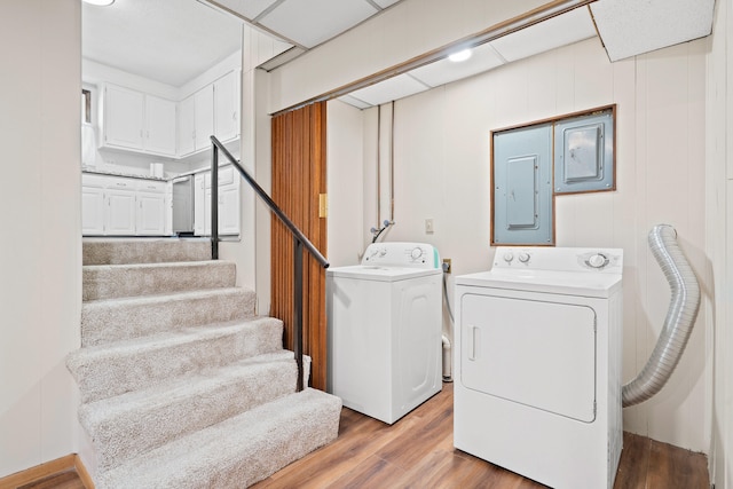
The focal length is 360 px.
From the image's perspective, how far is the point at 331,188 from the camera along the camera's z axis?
8.98ft

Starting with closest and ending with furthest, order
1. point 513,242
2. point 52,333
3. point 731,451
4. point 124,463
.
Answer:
1. point 731,451
2. point 124,463
3. point 52,333
4. point 513,242

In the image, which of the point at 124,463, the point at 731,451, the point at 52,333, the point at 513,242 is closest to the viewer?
the point at 731,451

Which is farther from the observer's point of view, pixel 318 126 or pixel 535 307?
pixel 318 126

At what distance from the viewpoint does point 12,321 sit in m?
1.69

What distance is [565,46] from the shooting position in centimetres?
216

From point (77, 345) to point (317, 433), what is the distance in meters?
1.32

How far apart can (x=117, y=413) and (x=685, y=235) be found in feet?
9.08

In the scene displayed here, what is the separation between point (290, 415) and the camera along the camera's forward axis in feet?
6.09

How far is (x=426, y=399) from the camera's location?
2449 mm

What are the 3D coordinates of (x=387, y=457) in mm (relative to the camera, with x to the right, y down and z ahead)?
(107, 1071, 1831)

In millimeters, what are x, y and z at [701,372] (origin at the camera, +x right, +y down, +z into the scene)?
(1647, 631, 1791)

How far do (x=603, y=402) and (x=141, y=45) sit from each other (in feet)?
16.5

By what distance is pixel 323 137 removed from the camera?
2502 millimetres

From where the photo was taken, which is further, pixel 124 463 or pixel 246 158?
pixel 246 158

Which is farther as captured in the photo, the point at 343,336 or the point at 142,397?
the point at 343,336

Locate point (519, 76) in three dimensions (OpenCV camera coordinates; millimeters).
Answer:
(985, -1084, 2346)

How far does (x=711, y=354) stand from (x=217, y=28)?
4503mm

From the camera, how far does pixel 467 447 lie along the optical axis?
1844mm

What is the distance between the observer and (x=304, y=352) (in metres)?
2.56

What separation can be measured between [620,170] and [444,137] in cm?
114

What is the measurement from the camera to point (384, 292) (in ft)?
7.02

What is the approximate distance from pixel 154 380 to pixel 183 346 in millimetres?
207
